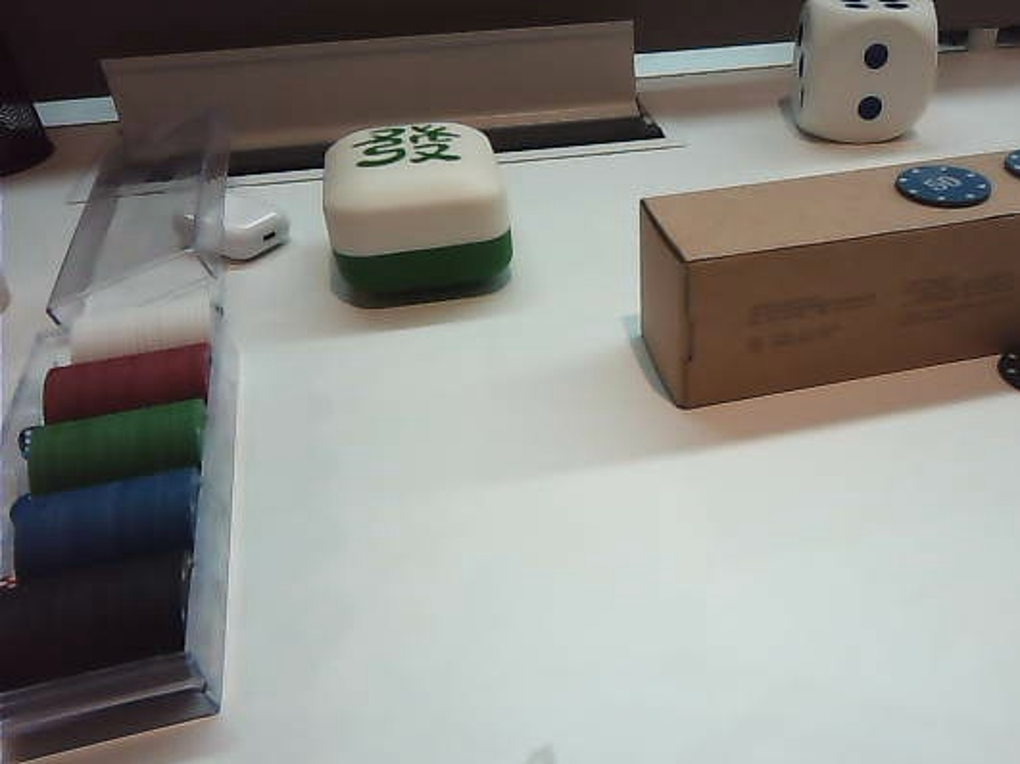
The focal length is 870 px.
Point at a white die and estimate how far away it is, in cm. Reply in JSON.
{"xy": [865, 52], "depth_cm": 55.8}
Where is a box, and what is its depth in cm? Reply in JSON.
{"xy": [821, 279], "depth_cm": 34.5}
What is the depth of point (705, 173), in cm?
56.1
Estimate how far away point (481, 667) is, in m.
0.266
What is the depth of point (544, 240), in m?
0.492
